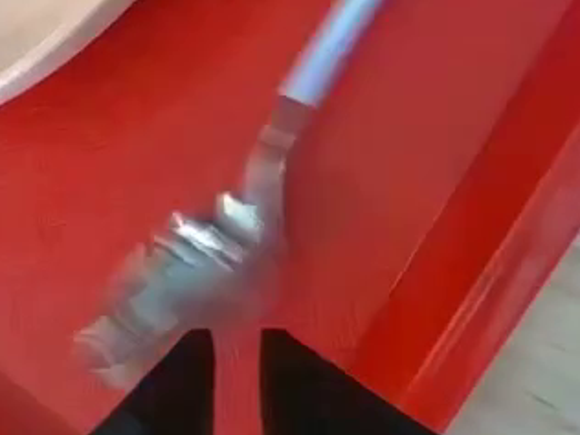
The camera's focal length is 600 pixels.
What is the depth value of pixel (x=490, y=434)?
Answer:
136 mm
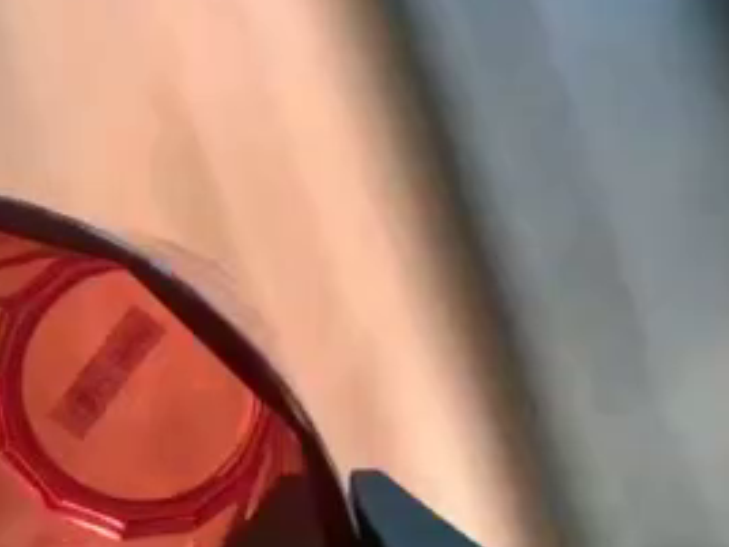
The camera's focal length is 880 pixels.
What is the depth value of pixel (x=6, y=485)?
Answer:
133 mm
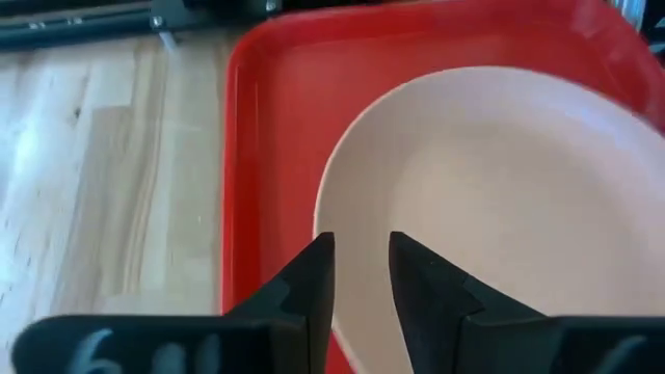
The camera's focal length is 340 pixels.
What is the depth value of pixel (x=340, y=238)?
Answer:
212 mm
